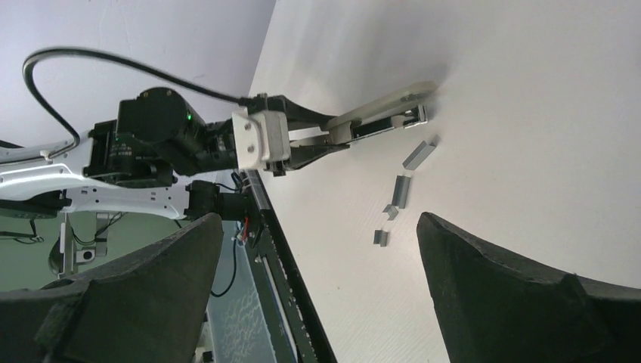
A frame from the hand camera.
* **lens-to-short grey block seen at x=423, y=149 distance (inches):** 12.5
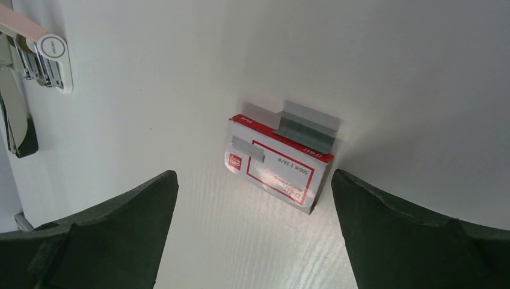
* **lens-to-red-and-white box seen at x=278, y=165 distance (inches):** 6.2
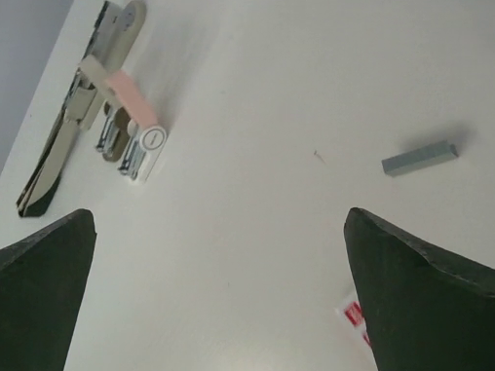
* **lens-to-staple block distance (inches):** 8.6
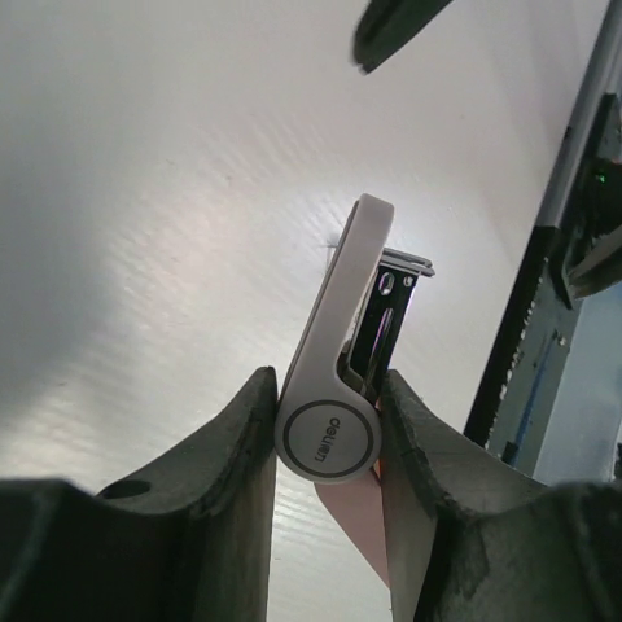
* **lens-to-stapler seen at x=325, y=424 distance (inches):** 5.0
